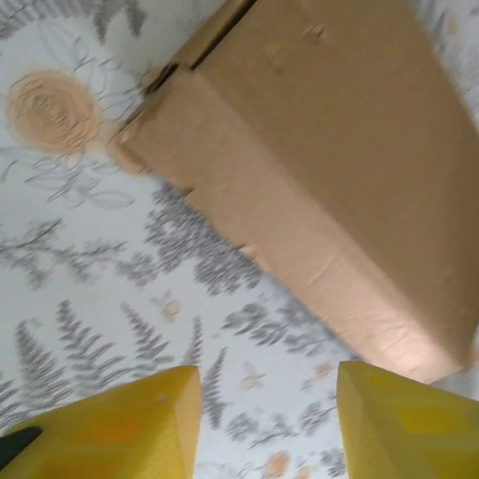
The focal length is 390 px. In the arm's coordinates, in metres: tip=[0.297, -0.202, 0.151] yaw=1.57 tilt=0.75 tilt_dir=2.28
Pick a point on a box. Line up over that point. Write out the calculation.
Box: at (309, 122)
Spot straight below the gripper: (119, 309)
Offset right in the picture ≈ 0.080 m
Offset up in the picture ≈ 0.095 m
Picture right, in the arm's axes = (cos(yaw), sin(yaw)) = (cos(1.57), sin(1.57)) = (0.001, 1.000)
Picture up, in the arm's axes = (-sin(yaw), cos(yaw)) = (-1.000, 0.001)
Move = offset right · picture right + offset up · picture up = 0.080 · (0.001, 1.000) + 0.095 · (-1.000, 0.001) = (-0.095, 0.080) m
New position = tip + move = (0.297, -0.202) + (-0.095, 0.080) = (0.202, -0.122) m
Distance to move = √((-0.095)² + 0.080²) = 0.124 m
Lined up already (within 0.02 m)? 0.124 ≥ 0.02, so no
